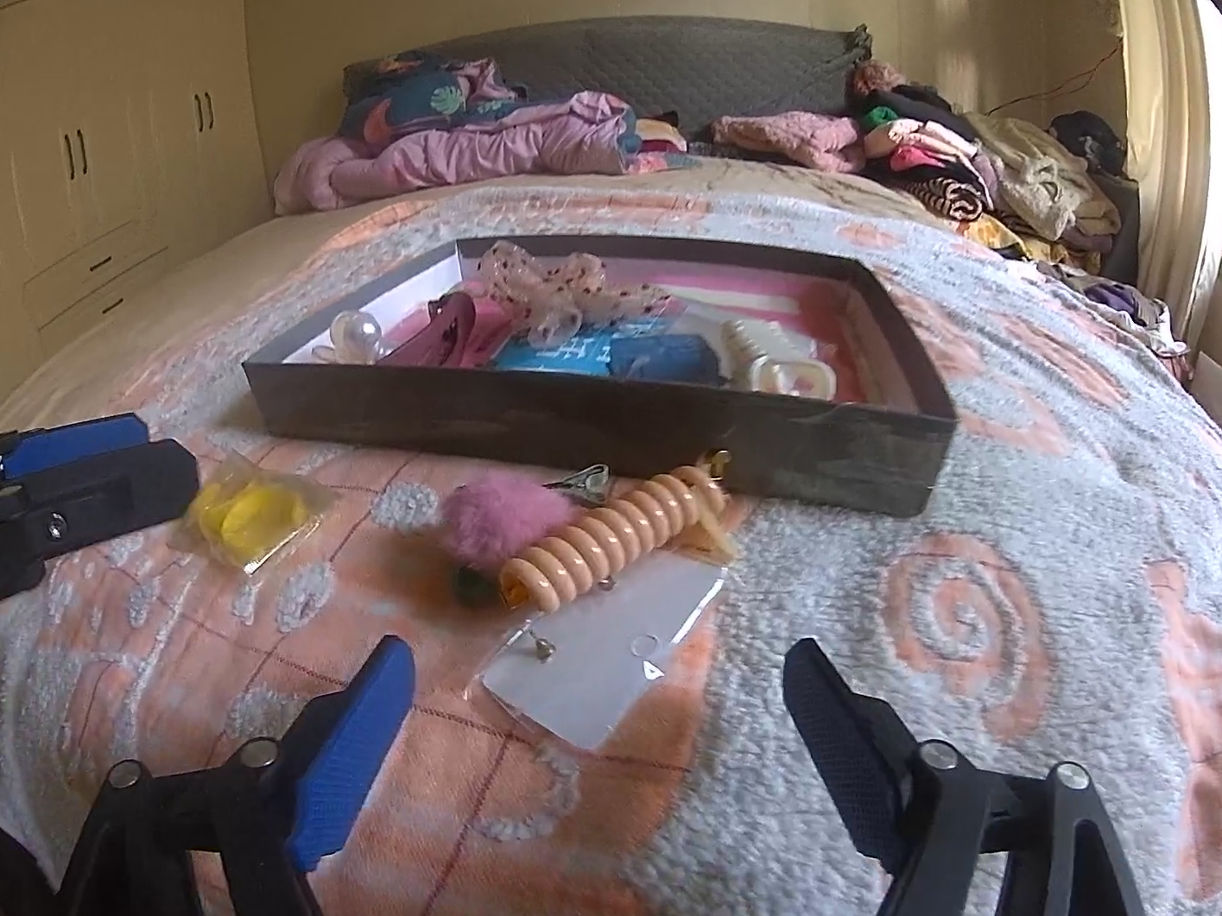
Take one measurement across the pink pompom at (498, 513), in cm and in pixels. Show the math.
Actual size: about 3.2 cm
Edge pixels: (447, 548), (542, 485)
Size in pixels = sqrt((542 - 447)^2 + (548 - 485)^2) = 114 px
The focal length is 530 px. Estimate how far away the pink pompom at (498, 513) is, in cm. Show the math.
Distance from the camera = focal length * actual size / size in pixels = 530 * 3.2 / 114 = 14.9 cm
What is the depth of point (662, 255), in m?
0.337
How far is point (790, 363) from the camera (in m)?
0.153
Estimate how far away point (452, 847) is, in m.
0.099
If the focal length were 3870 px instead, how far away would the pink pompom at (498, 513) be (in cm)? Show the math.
Distance from the camera = focal length * actual size / size in pixels = 3870 * 3.2 / 114 = 108.6 cm
